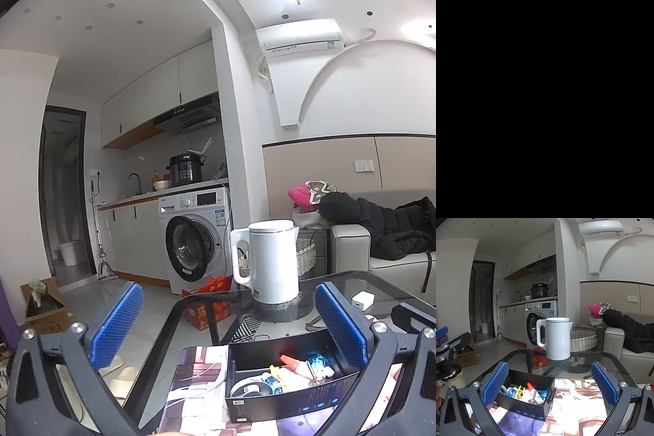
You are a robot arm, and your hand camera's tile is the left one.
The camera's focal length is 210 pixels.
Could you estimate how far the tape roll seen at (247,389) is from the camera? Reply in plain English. Maybe 18.8 centimetres.
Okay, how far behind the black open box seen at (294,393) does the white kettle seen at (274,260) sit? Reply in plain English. My estimate is 35.7 centimetres.
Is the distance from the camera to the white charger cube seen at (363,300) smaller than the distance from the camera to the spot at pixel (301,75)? yes
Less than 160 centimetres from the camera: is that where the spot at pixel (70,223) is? no
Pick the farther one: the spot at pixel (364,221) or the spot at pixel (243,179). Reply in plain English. The spot at pixel (243,179) is further away.
